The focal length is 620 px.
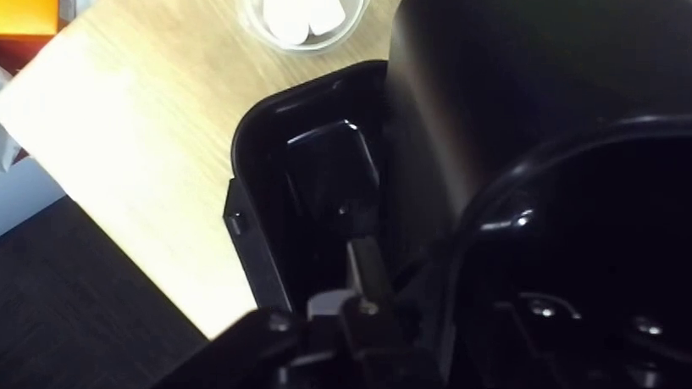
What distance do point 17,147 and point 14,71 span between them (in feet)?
0.269

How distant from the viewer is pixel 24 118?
51.2cm

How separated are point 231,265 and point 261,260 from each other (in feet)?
0.558

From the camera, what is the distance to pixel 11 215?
105.0 cm

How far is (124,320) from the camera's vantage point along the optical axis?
1.255 metres

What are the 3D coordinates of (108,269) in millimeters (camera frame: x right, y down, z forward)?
(-485, 152, 1242)

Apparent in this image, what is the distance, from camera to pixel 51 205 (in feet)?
4.009

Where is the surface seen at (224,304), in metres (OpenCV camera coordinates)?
(-0.106, 0.096, 0.535)

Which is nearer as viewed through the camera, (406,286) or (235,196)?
(406,286)

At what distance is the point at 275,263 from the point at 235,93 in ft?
0.672

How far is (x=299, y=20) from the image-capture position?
467 mm

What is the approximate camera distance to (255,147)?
1.248ft

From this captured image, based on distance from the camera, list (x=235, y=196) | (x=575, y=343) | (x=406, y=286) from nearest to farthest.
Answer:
(x=575, y=343) < (x=406, y=286) < (x=235, y=196)

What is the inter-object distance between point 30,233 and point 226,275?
873 mm

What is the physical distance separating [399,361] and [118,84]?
47.6 cm

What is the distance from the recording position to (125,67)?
515mm

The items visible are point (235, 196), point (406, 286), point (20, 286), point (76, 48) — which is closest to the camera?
point (406, 286)

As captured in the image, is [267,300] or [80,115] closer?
[267,300]

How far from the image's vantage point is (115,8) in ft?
1.680

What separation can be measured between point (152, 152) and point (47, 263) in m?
0.856

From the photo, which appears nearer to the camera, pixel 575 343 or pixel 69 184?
pixel 575 343

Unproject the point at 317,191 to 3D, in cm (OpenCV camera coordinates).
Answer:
(-2.5, -0.3, 53.6)

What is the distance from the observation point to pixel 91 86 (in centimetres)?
51.4
